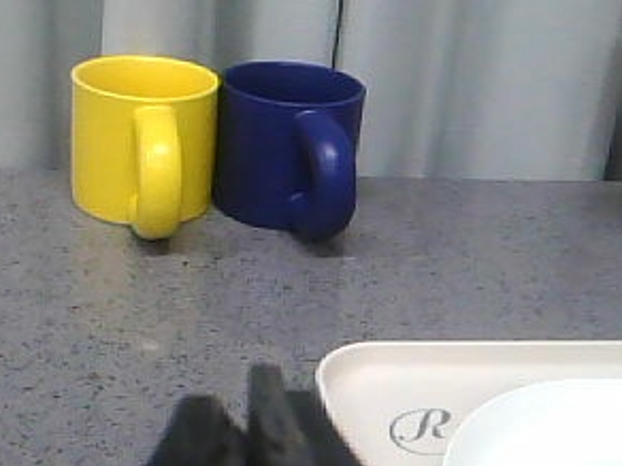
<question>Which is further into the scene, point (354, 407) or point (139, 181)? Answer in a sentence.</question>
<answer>Point (139, 181) is the farther one.</answer>
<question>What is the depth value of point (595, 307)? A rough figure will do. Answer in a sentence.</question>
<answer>The depth is 57 centimetres.</answer>
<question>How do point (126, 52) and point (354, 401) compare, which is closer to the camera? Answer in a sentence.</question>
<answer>Point (354, 401) is closer to the camera.</answer>
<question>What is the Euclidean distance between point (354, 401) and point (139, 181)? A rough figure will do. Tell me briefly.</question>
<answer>18 centimetres</answer>
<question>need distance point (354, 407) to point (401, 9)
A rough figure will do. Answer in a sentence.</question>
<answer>That's roughly 31 centimetres.</answer>
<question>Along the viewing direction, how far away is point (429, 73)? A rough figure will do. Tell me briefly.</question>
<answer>About 70 centimetres from the camera.</answer>
